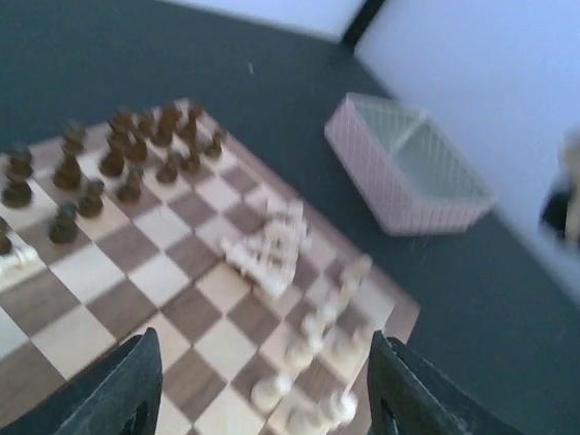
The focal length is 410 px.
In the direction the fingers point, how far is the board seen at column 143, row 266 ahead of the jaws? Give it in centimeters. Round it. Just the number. 14
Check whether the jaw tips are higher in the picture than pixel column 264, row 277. no
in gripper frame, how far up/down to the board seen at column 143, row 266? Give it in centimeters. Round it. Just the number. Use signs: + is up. -7
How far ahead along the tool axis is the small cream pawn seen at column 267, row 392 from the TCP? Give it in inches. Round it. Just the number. 4
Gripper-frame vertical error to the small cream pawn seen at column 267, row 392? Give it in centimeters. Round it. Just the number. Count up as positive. -11
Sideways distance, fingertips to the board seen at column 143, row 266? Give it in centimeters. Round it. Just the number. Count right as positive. -8
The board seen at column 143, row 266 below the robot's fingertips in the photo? no
